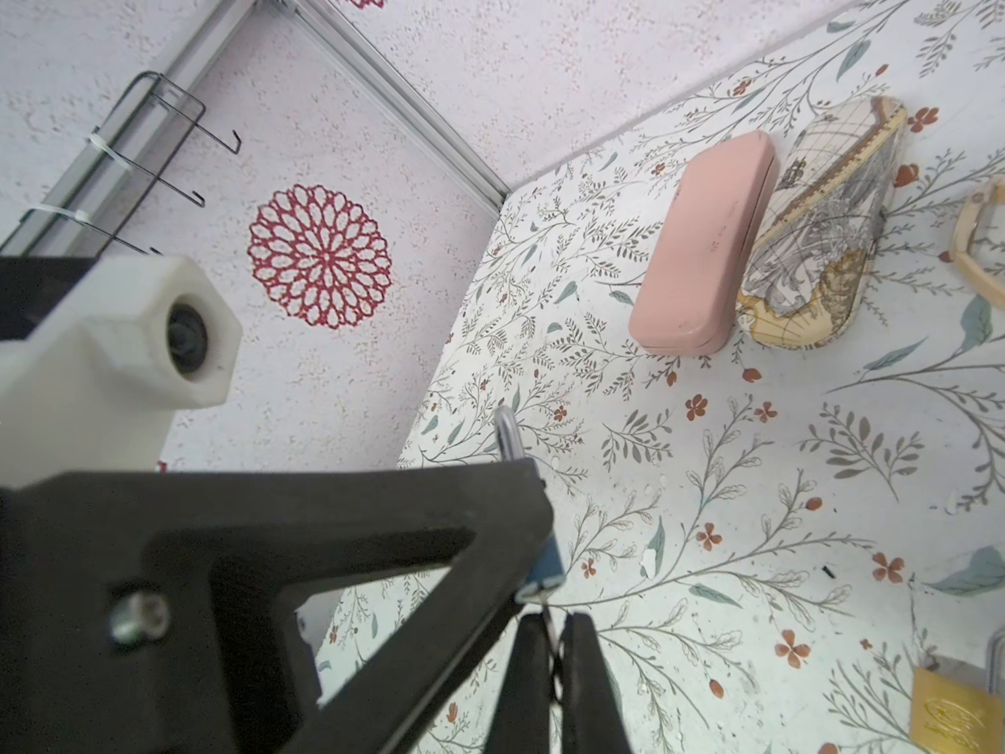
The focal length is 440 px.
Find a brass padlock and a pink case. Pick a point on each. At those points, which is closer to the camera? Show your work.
Brass padlock: at (956, 715), depth ≈ 15.9 cm
Pink case: at (683, 310), depth ≈ 29.7 cm
Compare the depths: 15.9 < 29.7
Closer: brass padlock
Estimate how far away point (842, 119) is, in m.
0.271
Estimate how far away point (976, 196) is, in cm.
20.4
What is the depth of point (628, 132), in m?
0.514
